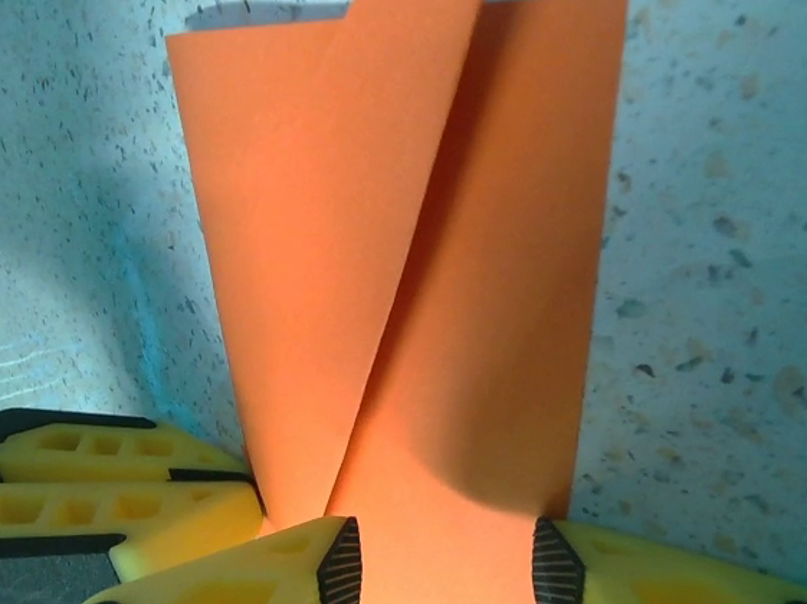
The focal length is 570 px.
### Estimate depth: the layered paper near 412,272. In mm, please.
Around 92 mm.

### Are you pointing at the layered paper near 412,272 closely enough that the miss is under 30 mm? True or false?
False

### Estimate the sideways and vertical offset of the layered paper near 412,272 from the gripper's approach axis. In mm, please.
Left: 6 mm / up: 41 mm.

